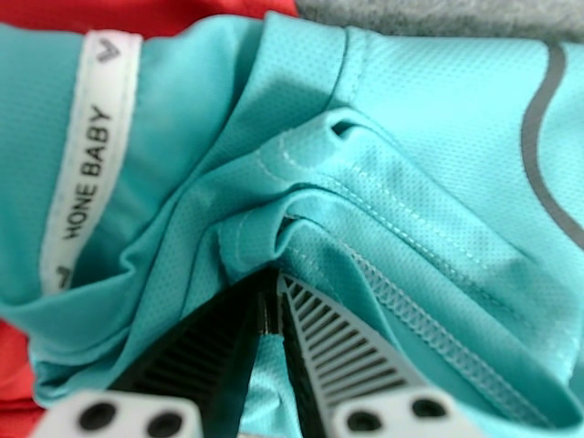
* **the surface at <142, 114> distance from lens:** 10.4 cm
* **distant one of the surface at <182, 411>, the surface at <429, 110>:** the surface at <429, 110>
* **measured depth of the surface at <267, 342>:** 12.2 cm
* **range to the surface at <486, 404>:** 12.8 cm
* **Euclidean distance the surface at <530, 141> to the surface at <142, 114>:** 10.8 cm
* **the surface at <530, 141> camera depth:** 12.1 cm
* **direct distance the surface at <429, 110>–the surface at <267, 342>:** 8.0 cm
